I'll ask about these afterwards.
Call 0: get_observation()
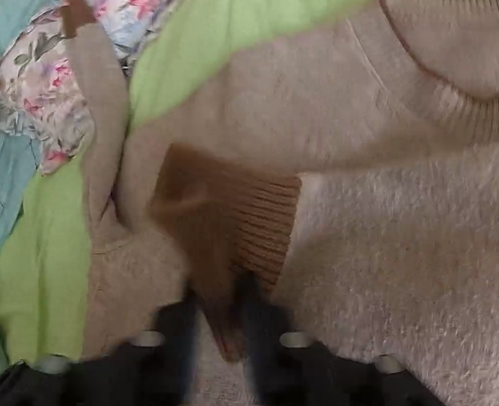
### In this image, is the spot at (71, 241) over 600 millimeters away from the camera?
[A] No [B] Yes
[A] No

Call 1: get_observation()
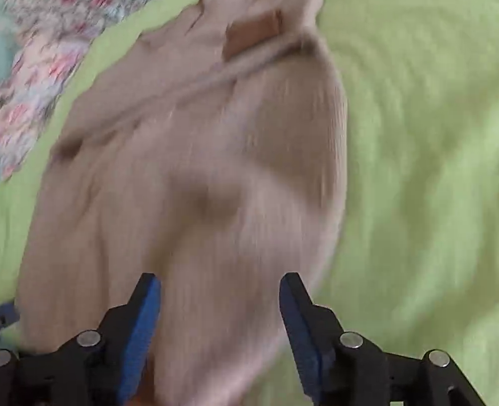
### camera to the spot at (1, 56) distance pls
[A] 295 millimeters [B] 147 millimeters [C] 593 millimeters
[C] 593 millimeters

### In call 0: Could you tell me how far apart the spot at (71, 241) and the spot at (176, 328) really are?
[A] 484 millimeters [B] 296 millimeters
[B] 296 millimeters

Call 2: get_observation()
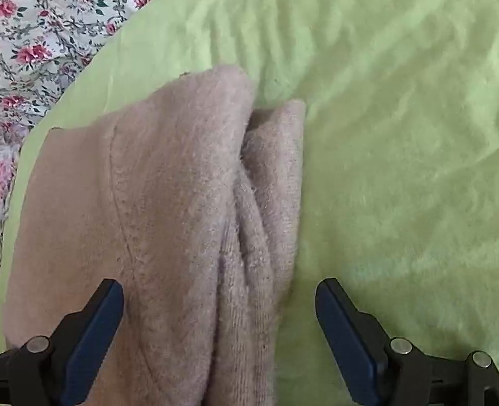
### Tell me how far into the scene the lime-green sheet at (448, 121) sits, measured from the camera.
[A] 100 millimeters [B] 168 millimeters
[A] 100 millimeters

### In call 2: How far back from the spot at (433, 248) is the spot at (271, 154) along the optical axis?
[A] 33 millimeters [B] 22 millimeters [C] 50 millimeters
[C] 50 millimeters

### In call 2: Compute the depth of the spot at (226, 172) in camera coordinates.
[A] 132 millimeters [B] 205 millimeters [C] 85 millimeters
[A] 132 millimeters

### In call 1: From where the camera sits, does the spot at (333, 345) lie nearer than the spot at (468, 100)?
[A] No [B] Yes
[B] Yes

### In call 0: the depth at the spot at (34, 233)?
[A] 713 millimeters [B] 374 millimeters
[B] 374 millimeters

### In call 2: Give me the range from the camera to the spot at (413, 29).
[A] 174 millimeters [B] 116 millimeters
[B] 116 millimeters

